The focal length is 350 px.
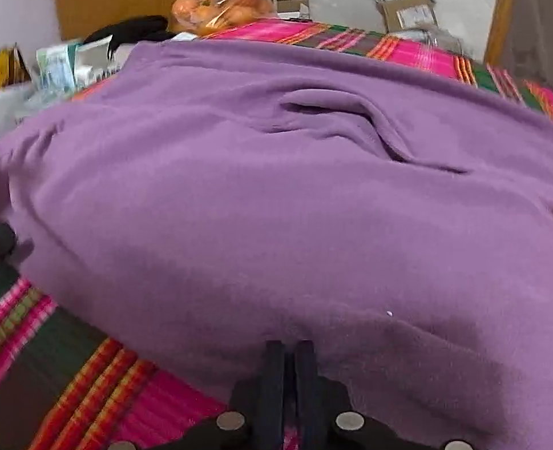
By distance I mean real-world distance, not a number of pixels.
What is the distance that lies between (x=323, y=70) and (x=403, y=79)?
0.081 meters

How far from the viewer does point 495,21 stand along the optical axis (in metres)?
1.019

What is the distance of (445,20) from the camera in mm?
1135

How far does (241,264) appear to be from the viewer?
0.136 m

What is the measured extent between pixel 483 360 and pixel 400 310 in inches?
1.47

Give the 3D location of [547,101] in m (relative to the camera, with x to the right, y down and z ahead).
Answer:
(0.428, -0.212, 0.411)

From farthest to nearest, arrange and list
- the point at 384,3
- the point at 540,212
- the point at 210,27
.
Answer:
the point at 384,3 > the point at 210,27 > the point at 540,212

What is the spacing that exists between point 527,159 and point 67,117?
37.9 centimetres

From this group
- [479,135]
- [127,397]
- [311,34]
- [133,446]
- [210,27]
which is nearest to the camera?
[133,446]

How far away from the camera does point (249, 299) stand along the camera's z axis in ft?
0.409

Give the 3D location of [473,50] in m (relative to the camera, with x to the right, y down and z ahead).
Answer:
(0.792, -0.740, 1.146)

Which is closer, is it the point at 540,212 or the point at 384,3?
the point at 540,212

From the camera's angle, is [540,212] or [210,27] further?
[210,27]

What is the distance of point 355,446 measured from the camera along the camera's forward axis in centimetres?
6.5

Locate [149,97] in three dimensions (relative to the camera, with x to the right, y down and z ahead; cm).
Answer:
(-11.0, -11.2, 27.6)

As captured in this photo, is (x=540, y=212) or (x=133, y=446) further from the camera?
(x=540, y=212)

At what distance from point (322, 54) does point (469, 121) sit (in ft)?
0.539

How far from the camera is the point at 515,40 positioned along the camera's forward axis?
120.8 cm

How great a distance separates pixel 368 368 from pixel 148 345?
8.5 centimetres

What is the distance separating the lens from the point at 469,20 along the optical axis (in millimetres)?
1078

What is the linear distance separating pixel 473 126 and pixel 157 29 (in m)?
0.867

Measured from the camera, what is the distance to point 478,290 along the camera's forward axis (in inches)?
4.85

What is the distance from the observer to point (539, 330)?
11.0 cm
